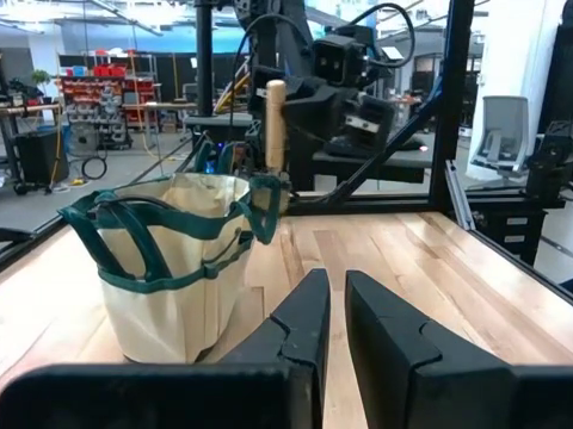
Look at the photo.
Operator: Can you tell if point x=312, y=230 is closer to the camera than point x=277, y=263?
Robot: no
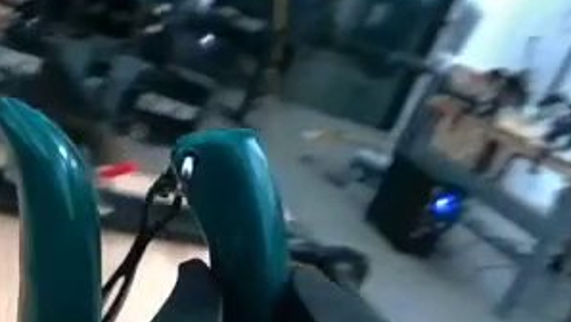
Operator: Can you tell if point x=493, y=114 is closer to the camera than point x=366, y=6?
Robot: yes
